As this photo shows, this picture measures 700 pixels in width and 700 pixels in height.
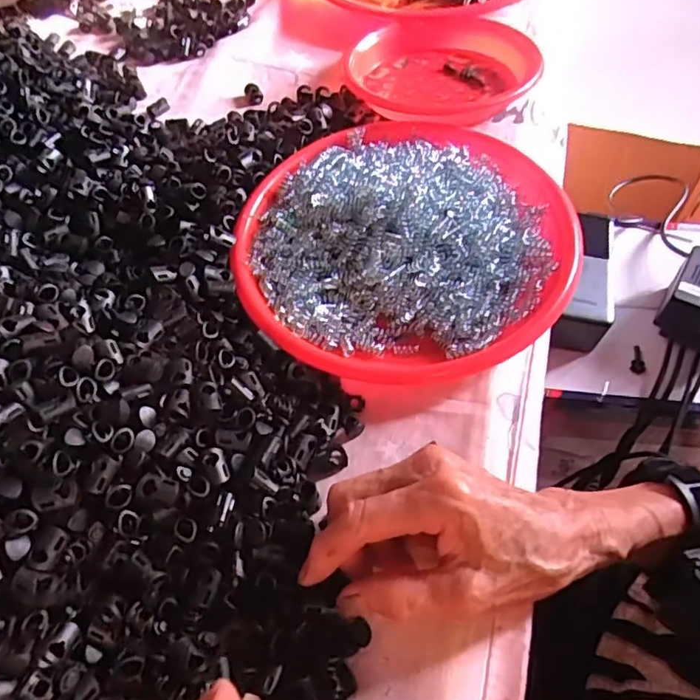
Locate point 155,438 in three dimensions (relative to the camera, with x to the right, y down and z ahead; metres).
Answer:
(-0.104, 0.048, 0.305)

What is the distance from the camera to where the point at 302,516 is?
0.999 feet

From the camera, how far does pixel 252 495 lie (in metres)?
0.299

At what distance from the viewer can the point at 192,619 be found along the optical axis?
0.277m

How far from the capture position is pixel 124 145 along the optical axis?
471 millimetres

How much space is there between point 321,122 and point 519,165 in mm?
159

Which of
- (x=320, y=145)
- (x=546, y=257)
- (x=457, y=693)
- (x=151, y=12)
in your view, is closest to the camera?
(x=457, y=693)

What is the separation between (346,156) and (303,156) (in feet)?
0.108

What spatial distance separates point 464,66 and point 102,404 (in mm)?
429

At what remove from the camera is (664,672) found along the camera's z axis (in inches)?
13.52

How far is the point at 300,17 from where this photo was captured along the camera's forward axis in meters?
0.619

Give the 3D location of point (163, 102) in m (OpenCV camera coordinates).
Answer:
(-0.167, -0.220, 0.520)

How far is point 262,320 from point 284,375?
4.3cm

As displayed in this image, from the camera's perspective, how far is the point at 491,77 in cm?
50.7

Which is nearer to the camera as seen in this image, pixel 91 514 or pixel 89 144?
pixel 91 514

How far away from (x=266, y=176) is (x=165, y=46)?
0.241 m

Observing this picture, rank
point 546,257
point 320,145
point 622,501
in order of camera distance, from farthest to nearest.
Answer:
point 320,145 → point 546,257 → point 622,501

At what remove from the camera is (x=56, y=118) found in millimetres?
485

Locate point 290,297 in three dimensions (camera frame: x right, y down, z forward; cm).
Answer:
(-3.9, -3.4, 37.8)

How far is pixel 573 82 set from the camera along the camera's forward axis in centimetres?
121.6

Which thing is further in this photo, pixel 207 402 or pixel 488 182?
pixel 488 182

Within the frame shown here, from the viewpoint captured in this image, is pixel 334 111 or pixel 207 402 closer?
pixel 207 402

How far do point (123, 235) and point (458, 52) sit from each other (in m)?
0.347
